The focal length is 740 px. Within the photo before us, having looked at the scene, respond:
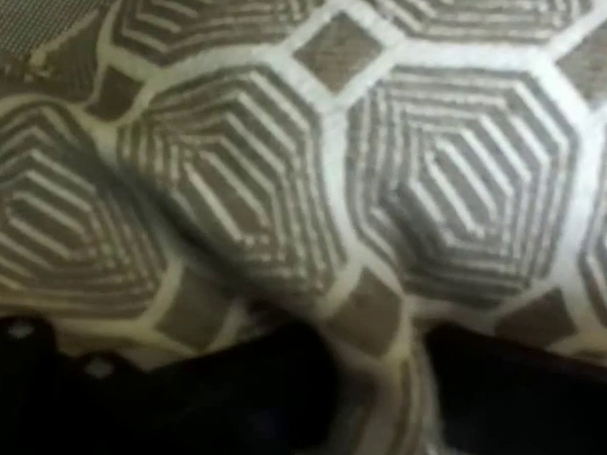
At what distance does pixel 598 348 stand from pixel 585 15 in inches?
2.30

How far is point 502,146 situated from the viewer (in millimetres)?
134

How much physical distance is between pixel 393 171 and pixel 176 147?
3.9 cm

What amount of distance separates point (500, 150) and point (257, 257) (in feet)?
0.15

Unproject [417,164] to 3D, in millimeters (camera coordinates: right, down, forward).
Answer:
(19, -11, 133)

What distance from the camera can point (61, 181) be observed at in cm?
13.6

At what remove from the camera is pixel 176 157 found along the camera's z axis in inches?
5.20

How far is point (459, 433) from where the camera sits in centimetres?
14.0

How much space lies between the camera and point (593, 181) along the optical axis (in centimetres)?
13.4

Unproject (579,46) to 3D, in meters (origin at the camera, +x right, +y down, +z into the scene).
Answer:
(0.047, -0.031, 0.136)

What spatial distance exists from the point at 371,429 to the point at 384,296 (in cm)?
2.4

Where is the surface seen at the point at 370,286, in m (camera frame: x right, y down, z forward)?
(0.012, 0.010, 0.133)

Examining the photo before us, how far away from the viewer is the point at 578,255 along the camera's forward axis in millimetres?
135

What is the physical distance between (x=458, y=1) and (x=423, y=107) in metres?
0.02

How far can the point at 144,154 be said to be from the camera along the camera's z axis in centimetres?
13.3

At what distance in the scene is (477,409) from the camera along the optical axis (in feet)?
0.46

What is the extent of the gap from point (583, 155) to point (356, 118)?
0.04 meters

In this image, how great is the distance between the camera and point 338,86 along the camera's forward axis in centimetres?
13.4
